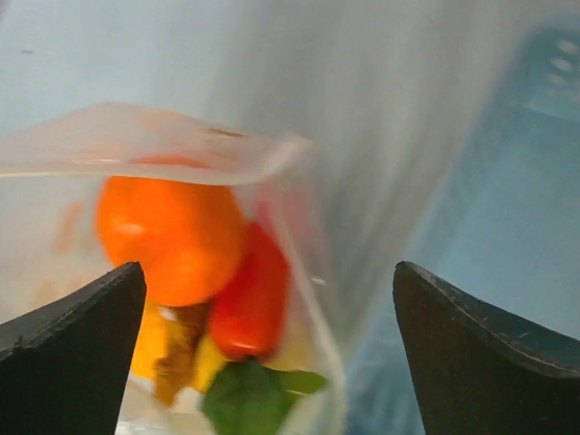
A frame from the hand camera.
Between the spot at pixel (24, 130) and the spot at pixel (434, 236), the one lying at greater depth is the spot at pixel (24, 130).
Seen from the camera, of the spot at pixel (576, 296) and the spot at pixel (456, 336) the further one is the spot at pixel (576, 296).
The distance from the camera to the spot at pixel (0, 23) comes out to 595 millimeters.
The depth of the spot at pixel (555, 88) is 291 millimeters.
The camera sees the spot at pixel (333, 258) at a depth of 344 millimeters.
The segment joining the spot at pixel (24, 130) and the spot at pixel (576, 296) has a length of 552 millimeters.
